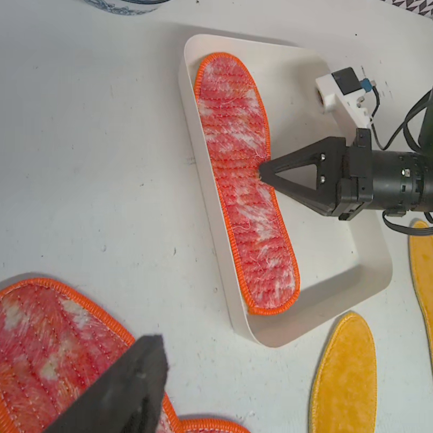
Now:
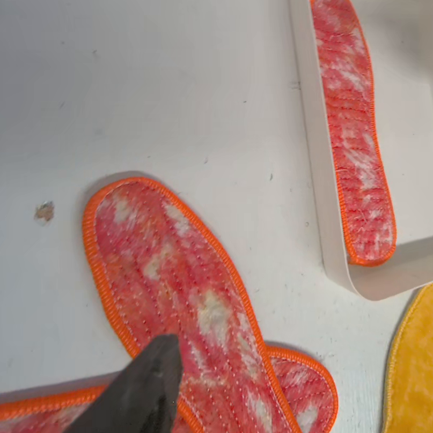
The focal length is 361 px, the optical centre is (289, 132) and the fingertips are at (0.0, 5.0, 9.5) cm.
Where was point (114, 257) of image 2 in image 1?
[5, 366]
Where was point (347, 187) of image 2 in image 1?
[242, 241]
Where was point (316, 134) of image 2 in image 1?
[210, 199]
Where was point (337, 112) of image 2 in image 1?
[229, 173]
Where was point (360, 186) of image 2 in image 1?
[257, 238]
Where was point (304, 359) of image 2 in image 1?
[223, 425]
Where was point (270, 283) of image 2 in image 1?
[181, 356]
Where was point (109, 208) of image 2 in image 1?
out of view
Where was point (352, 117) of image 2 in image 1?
[245, 175]
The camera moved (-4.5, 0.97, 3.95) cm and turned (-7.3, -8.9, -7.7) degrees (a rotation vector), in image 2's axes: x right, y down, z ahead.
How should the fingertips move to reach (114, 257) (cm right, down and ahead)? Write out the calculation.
Same point in image 1: (5, 366)
Lens distortion: small
Without the rotation = (5, 366) rotated by (7.3, 8.9, 7.7) degrees = (79, 257)
Parallax in x = 79 - 114 = -35 px
Pixels from centre = 79 - 289 = -210 px
Depth = (focal length × move right - pixels from centre × move ahead) / parallax = (361 × (-4.5) - (-210) × 3.95) / (-35) = (-1624.5 - (-829.5)) / (-35) = -795 / (-35) = 22.7 cm
Right of the camera ≈ -11.1 cm
Down from the camera ≈ 7.3 cm
From the fingertips = (right, down, depth) - fingertips = (-11.1, 7.3, 22.7) - (0.0, 5.0, 9.5) = (-11.1, 2.3, 13.2) cm
Is that point where the fingertips would close? no
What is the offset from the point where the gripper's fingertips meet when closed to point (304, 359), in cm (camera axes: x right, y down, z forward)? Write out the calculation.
Same point in image 1: (223, 425)
Lens distortion: small
Without the rotation = (223, 425) rotated by (7.3, 8.9, 7.7) degrees = (251, 344)
Parallax in x = 251 - 304 = -53 px
Pixels from centre = 251 - 289 = -38 px
Depth = (focal length × move right - pixels from centre × move ahead) / parallax = (361 × (-4.5) - (-38) × 3.95) / (-53) = (-1624.5 - (-150.1)) / (-53) = -1474.4 / (-53) = 27.8 cm
Right of the camera ≈ 1.0 cm
Down from the camera ≈ 16.3 cm
From the fingertips = (right, down, depth) - fingertips = (1.0, 16.3, 27.8) - (0.0, 5.0, 9.5) = (1.0, 11.3, 18.3) cm
Is that point where the fingertips would close? no
